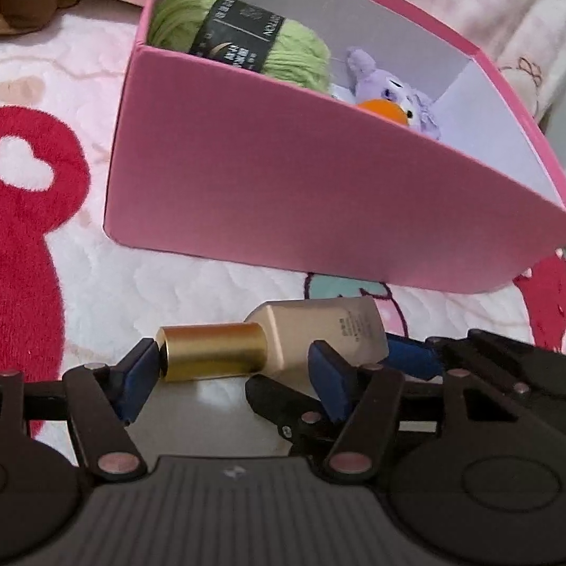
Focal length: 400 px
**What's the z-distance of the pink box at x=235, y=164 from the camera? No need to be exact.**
14 cm

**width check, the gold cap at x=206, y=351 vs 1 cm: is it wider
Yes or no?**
yes

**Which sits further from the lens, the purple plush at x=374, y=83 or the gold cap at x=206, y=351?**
the purple plush

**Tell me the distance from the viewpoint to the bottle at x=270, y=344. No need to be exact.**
17 cm

